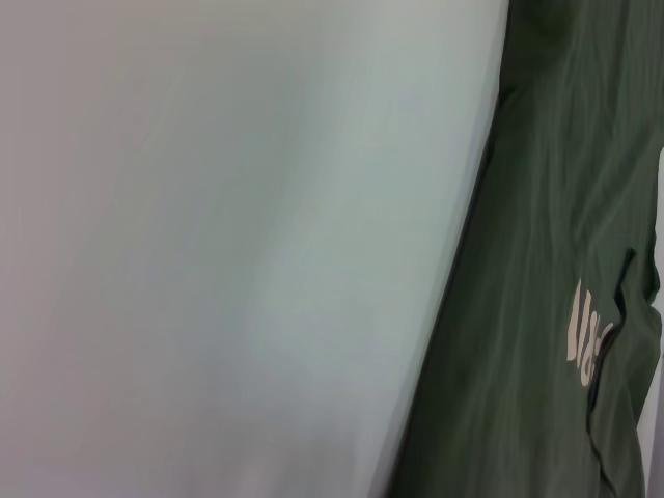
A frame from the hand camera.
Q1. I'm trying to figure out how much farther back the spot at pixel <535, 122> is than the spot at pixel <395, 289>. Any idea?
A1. approx. 0.053 m

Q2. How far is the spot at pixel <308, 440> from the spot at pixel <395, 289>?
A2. approx. 0.055 m

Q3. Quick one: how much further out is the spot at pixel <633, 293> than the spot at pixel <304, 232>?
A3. approx. 0.373 m

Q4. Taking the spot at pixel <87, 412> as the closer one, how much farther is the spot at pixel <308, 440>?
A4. approx. 0.054 m

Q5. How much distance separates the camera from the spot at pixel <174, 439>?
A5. approx. 0.116 m

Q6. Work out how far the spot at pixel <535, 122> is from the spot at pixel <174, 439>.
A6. approx. 0.185 m

